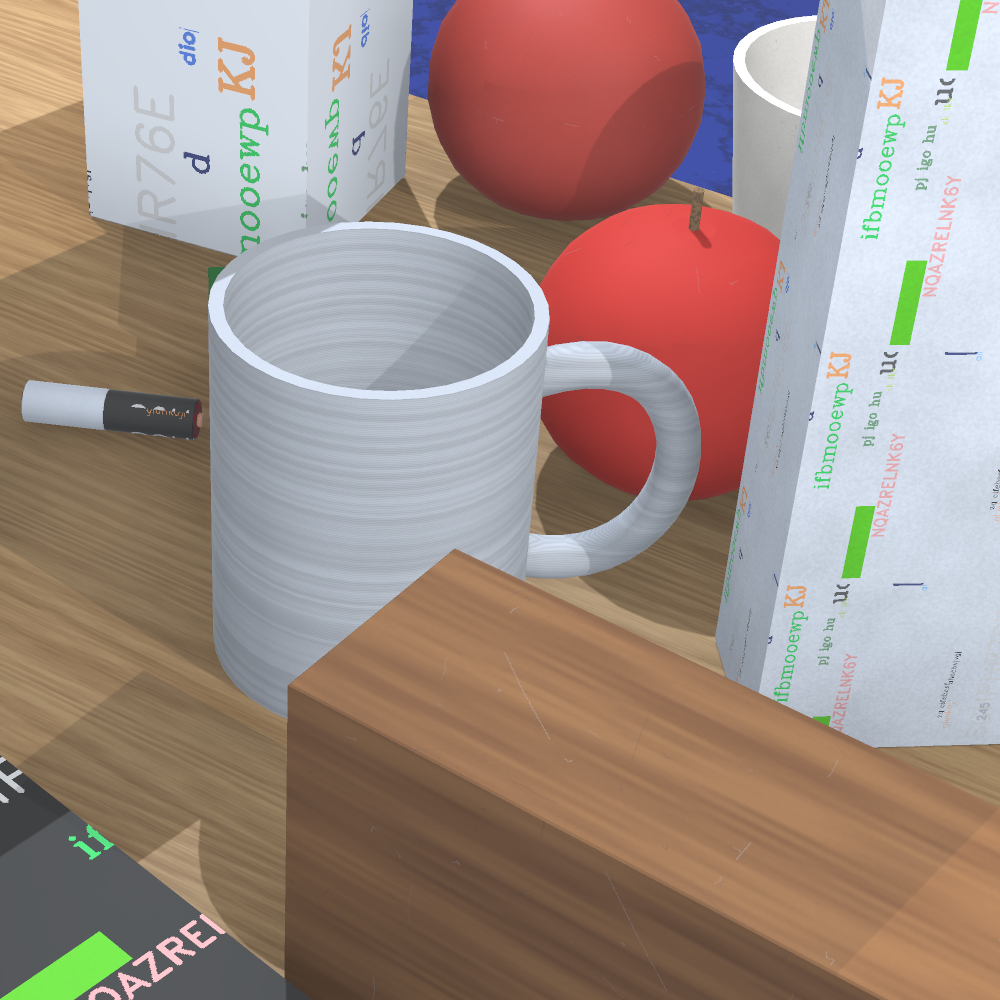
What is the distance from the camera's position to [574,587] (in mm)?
504

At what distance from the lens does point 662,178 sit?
626 millimetres

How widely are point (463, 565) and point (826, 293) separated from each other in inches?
3.34

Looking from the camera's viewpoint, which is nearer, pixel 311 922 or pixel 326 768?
pixel 326 768

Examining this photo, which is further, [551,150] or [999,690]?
[551,150]

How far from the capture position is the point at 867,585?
0.437m

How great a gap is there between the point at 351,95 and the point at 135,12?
0.210 feet

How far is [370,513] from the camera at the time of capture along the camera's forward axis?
0.424m

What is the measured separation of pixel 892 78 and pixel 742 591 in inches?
5.27

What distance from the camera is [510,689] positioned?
35.8 cm

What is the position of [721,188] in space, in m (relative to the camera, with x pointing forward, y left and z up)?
(2.076, -0.215, 0.302)

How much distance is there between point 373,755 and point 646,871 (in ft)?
0.170

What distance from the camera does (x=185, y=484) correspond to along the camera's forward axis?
527 millimetres

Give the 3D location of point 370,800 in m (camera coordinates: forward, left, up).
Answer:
(0.357, 0.022, -0.050)

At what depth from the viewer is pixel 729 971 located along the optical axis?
0.325 metres

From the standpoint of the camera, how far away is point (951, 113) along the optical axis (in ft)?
1.229

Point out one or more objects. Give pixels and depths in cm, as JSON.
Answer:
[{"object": "mug", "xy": [395, 462], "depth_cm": 41.7}]

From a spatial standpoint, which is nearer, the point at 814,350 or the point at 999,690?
the point at 814,350
